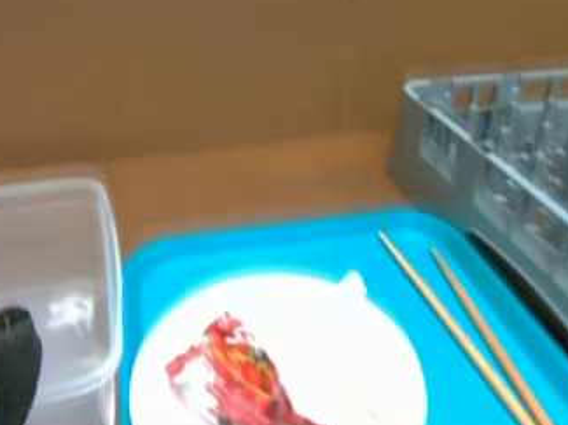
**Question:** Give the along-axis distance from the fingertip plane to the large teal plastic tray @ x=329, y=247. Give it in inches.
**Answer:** Looks like 13.8 in.

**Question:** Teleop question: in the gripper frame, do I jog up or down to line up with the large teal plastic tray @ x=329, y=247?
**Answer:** The gripper should go down.

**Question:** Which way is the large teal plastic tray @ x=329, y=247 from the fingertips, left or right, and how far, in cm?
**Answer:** About 1.4 cm to the right.

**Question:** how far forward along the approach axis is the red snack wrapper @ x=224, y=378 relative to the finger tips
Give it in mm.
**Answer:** 187 mm more.

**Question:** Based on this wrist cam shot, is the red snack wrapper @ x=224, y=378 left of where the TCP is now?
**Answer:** Yes.

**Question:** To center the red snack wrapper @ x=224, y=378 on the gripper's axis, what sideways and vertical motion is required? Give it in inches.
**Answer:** It's 2.2 in to the left and 8.9 in down.

